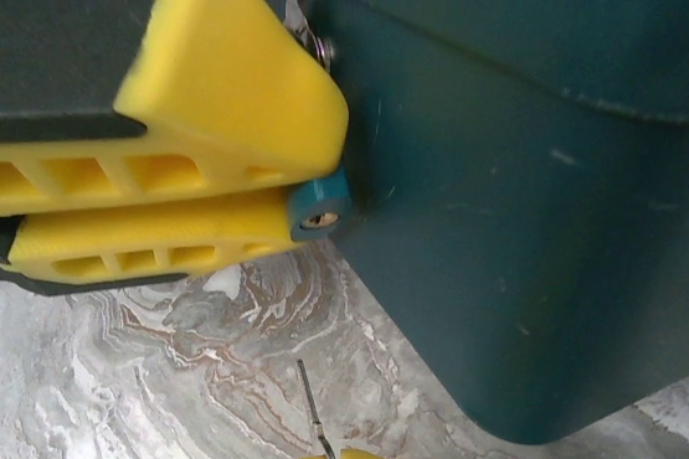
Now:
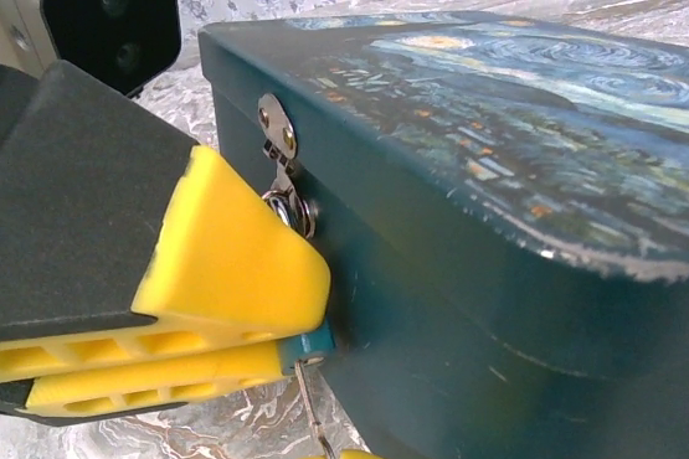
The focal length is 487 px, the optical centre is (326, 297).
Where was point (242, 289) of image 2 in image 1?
[247, 94]
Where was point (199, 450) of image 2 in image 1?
[205, 353]
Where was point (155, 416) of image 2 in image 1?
[160, 319]
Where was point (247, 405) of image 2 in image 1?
[255, 306]
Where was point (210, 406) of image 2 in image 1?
[216, 308]
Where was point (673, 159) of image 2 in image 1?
out of view
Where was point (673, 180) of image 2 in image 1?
out of view
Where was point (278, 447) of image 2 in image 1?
[288, 346]
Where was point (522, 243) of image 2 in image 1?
out of view
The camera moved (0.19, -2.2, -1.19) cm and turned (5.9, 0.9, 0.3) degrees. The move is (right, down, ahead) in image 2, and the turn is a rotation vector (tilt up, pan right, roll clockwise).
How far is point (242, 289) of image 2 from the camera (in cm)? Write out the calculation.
In image 1: (247, 94)
Lens distortion: small
Without the rotation = (247, 94) rotated by (-5.9, -0.9, -0.3) degrees = (241, 151)
Disparity in y = 151 − 289 = -138 px
Pixels from centre = 151 − 297 = -146 px
Depth = (focal length × move down − pixels from centre × move ahead) ÷ disparity = (487 × (-2.2) − (-146) × (-1.19)) ÷ (-138) = (-1071.4 − 173.74) ÷ (-138) = -1245.14 ÷ (-138) = 9.0 cm
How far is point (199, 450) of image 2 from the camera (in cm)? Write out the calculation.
In image 1: (205, 353)
Lens distortion: small
Without the rotation = (205, 353) rotated by (-5.9, -0.9, -0.3) degrees = (195, 406)
Disparity in y = 406 − 450 = -44 px
Pixels from centre = 406 − 297 = 109 px
Depth = (focal length × move down − pixels from centre × move ahead) ÷ disparity = (487 × (-2.2) − 109 × (-1.19)) ÷ (-44) = (-1071.4 − (-129.71)) ÷ (-44) = -941.69 ÷ (-44) = 21.4 cm
